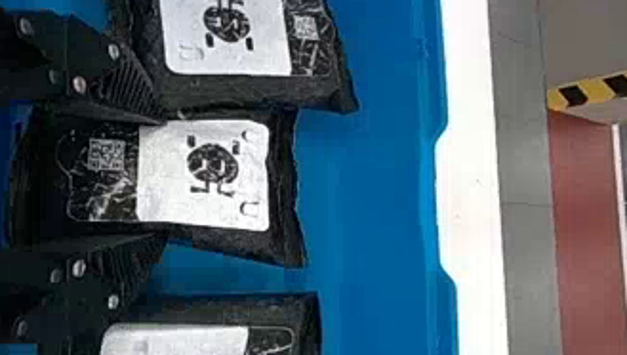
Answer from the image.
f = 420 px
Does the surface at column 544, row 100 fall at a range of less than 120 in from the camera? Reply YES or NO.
YES
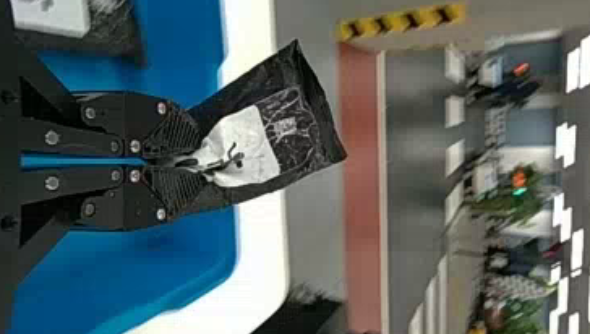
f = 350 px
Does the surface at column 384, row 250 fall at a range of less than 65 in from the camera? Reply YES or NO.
NO
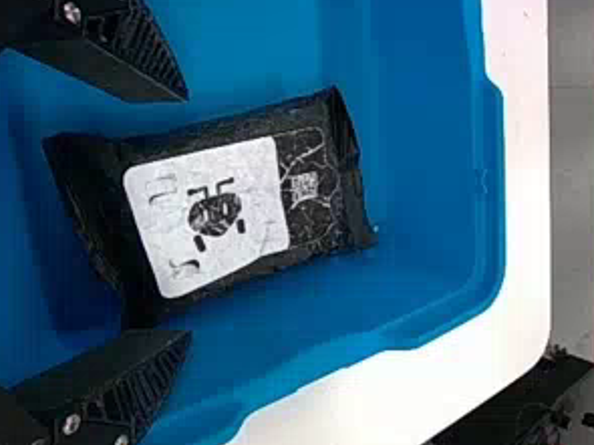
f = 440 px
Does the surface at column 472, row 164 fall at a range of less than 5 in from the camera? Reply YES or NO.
NO
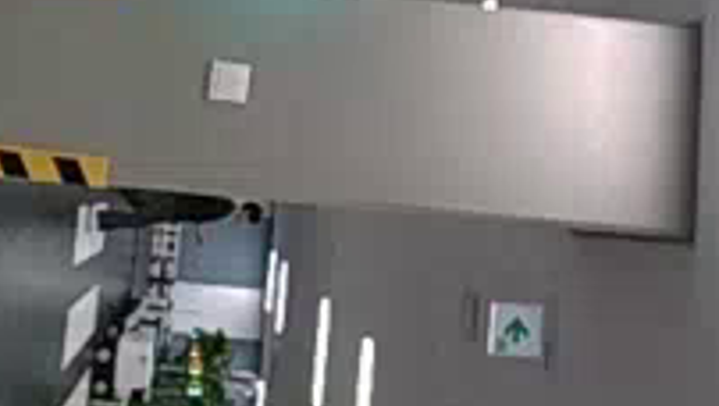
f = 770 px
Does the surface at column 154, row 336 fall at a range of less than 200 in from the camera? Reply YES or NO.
NO
